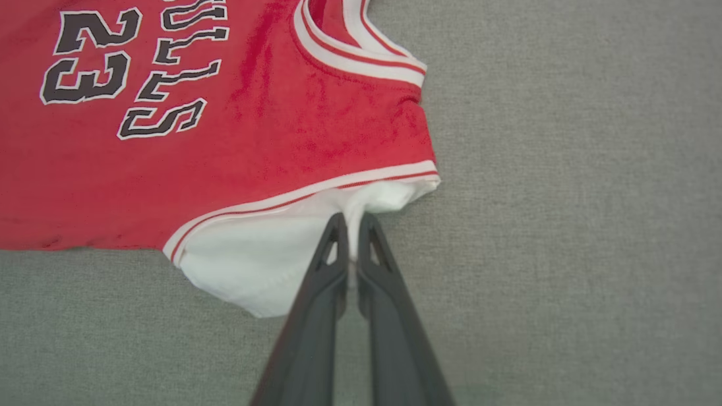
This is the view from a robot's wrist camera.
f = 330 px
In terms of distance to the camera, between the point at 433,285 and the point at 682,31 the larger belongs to the point at 682,31.
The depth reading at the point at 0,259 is 210 mm.
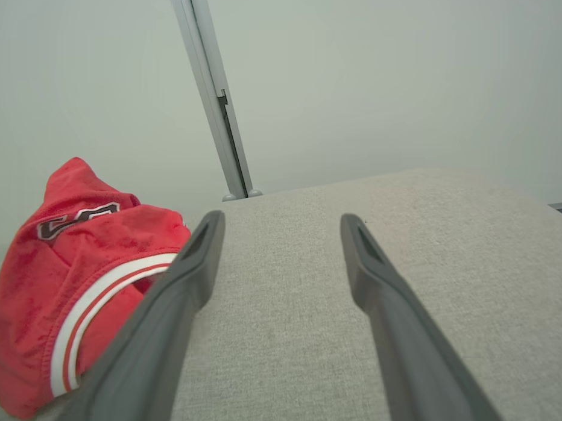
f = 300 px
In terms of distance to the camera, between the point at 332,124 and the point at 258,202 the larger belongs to the point at 332,124.
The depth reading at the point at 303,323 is 241 mm.
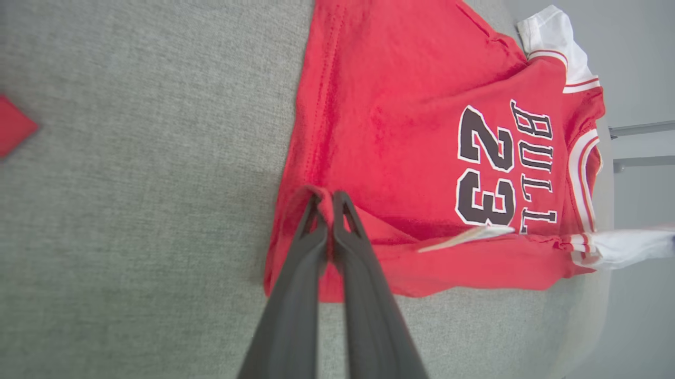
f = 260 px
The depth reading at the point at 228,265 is 121 mm.
